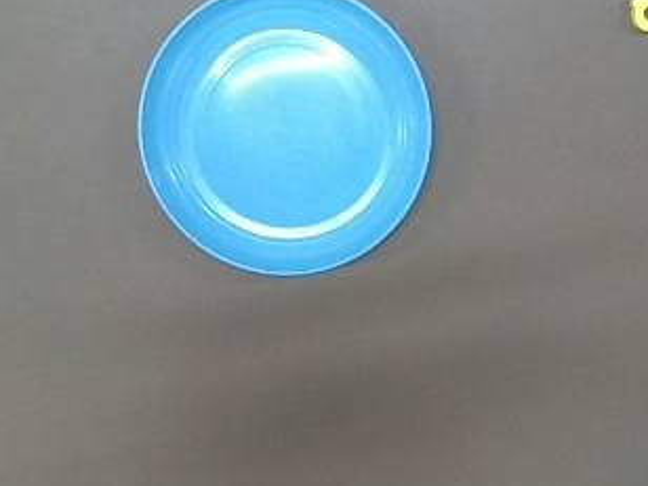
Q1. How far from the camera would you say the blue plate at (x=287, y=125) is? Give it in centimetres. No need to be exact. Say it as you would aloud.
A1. Fifty-six centimetres

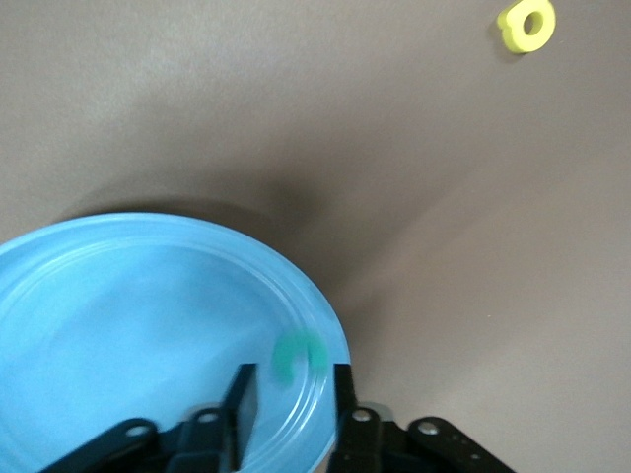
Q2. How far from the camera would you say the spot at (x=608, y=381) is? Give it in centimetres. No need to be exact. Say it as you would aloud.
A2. Thirty centimetres

